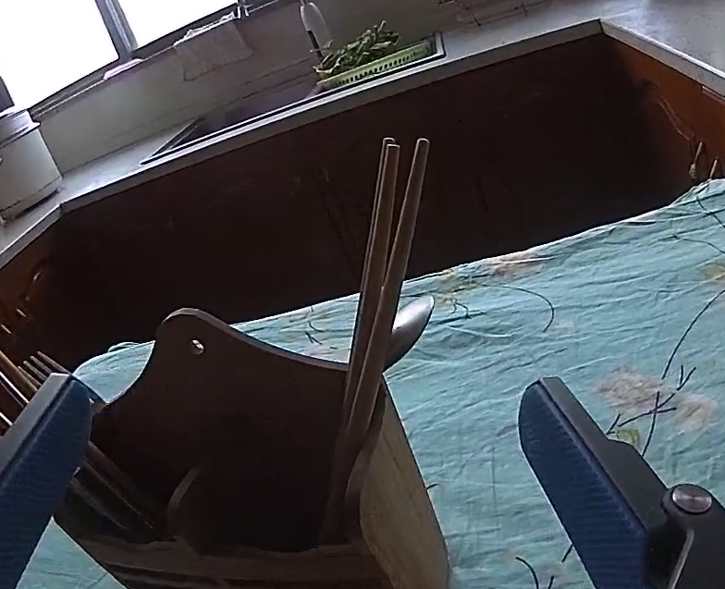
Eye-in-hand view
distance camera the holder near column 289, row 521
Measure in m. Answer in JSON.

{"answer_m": 0.209}

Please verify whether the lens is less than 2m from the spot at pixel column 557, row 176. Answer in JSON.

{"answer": true}

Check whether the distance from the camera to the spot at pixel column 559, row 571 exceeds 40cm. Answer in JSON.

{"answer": false}

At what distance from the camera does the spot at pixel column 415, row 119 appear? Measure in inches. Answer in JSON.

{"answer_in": 43.1}

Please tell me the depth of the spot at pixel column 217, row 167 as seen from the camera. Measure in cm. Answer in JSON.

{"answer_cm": 120.0}

